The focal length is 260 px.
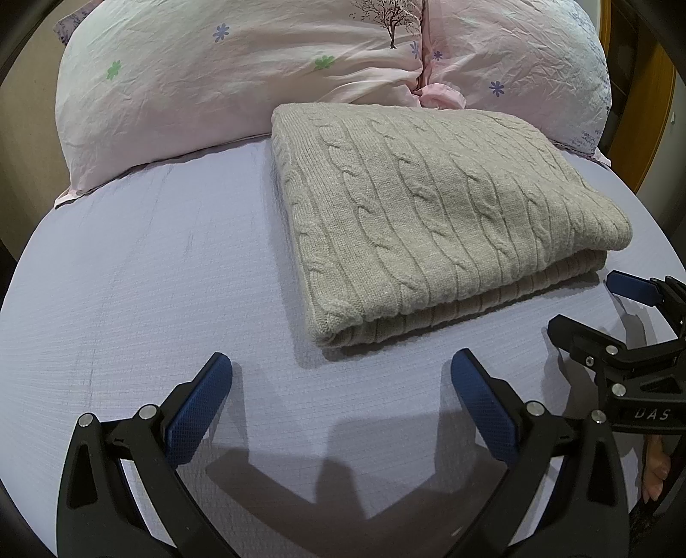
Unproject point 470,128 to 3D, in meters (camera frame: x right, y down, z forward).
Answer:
(0.097, -0.111, 0.155)

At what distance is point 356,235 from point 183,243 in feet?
0.410

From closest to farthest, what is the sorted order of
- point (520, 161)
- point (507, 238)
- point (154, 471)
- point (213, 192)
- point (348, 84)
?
point (154, 471)
point (507, 238)
point (520, 161)
point (213, 192)
point (348, 84)

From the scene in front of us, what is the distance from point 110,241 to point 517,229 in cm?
28.6

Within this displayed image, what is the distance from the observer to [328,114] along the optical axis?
14.6 centimetres

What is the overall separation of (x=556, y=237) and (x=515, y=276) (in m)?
0.037

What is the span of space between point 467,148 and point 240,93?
0.721 feet

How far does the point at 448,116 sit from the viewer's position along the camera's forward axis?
17.7 centimetres

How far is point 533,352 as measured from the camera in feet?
0.359

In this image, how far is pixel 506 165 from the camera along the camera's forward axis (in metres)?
0.117

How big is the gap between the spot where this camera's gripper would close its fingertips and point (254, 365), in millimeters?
43

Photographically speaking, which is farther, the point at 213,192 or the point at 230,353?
the point at 213,192

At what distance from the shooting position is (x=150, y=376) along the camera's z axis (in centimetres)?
10.0

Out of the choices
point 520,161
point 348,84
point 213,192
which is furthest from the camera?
point 348,84

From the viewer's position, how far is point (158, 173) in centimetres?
22.4

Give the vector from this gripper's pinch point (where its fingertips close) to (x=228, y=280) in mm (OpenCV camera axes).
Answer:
(-59, -34, 6)

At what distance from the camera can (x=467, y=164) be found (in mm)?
108

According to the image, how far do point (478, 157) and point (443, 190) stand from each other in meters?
0.041

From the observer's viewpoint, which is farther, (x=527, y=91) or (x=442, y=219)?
(x=527, y=91)

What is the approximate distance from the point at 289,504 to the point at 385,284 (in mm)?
91

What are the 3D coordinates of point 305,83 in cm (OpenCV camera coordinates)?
(-3.4, -20.2, 21.9)

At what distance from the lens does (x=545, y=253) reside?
10.5 centimetres

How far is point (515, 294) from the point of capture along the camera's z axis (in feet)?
0.398

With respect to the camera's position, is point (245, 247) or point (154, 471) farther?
point (245, 247)

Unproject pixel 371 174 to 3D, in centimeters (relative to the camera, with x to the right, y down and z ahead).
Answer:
(1.5, -4.6, 10.9)

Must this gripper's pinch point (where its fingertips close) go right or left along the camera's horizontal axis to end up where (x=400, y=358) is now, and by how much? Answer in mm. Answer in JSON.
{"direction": "right", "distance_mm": 27}

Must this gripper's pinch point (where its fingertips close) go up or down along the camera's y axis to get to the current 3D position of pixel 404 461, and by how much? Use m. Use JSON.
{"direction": "down", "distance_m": 0.035}
